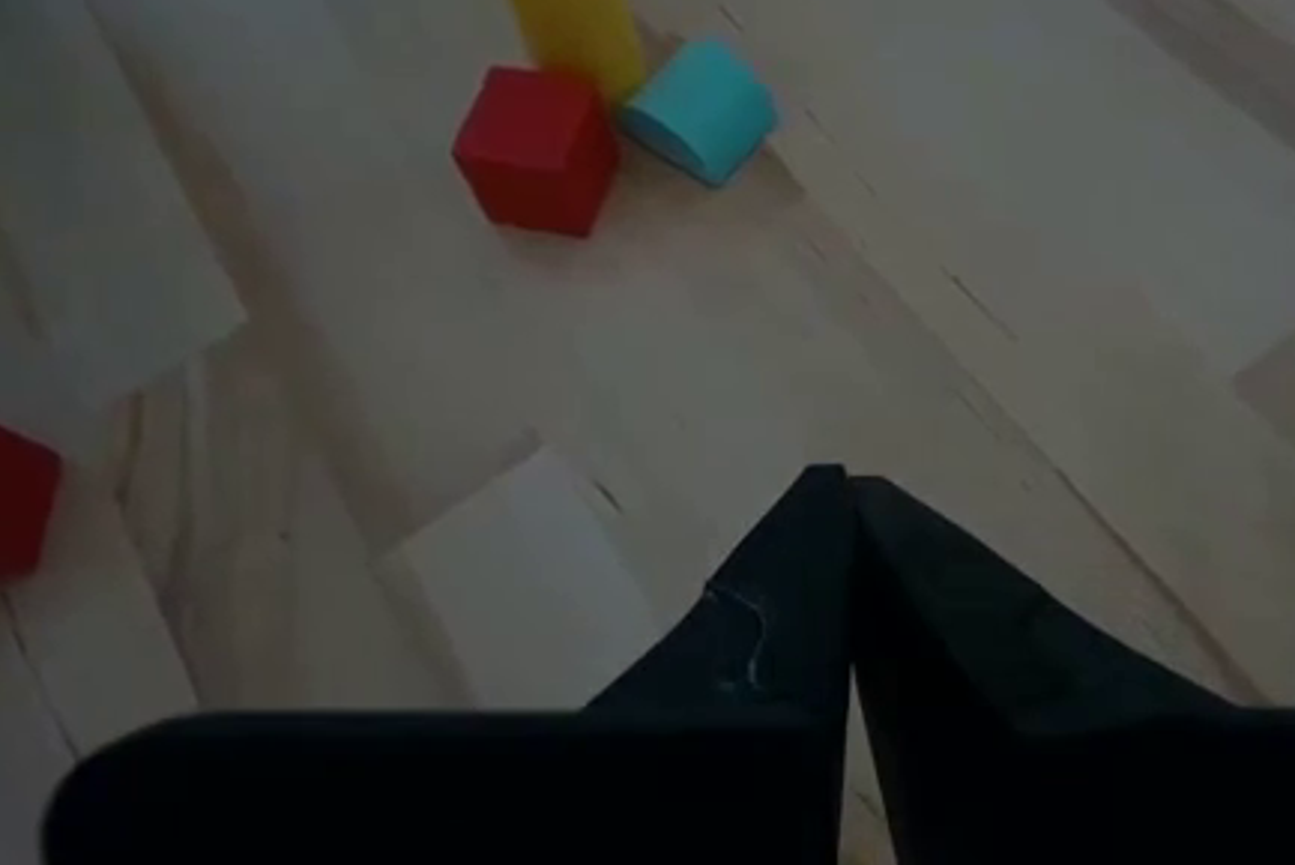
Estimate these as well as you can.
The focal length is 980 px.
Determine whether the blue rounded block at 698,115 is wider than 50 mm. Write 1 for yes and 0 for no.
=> 0
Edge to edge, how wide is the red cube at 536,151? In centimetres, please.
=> 4.3 cm
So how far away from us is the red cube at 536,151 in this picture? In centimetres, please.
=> 23.8 cm
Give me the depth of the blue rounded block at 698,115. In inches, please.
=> 10.1 in
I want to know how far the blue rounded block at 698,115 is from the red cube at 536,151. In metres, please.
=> 0.045 m
